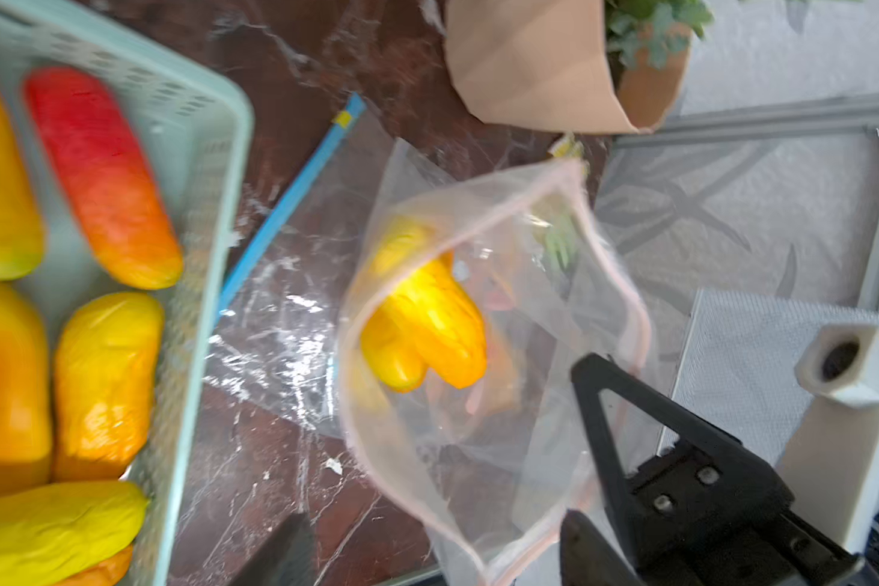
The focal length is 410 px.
Which side of the image is free of the yellow mango located at 108,342, left or right?

Right.

Which side should I shove the yellow mango located at 108,342 from, right or left, so it slides out of the frame across the closer side edge?

Right.

